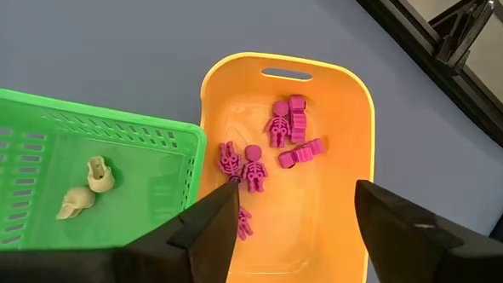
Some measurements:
Weighing the green tray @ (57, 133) against the pink skeleton @ (254, 171), the one closer to the hand is the pink skeleton.
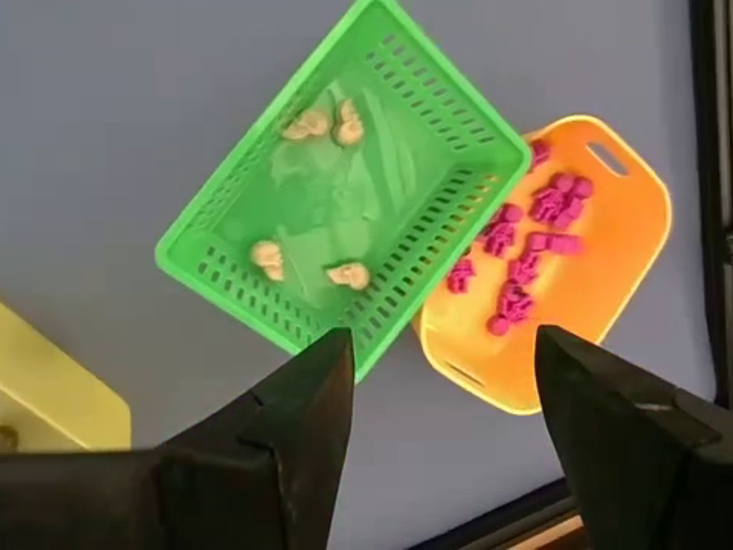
Weighing the orange tray @ (587, 283) against the green tray @ (384, 203), the one closer to the hand is the green tray.
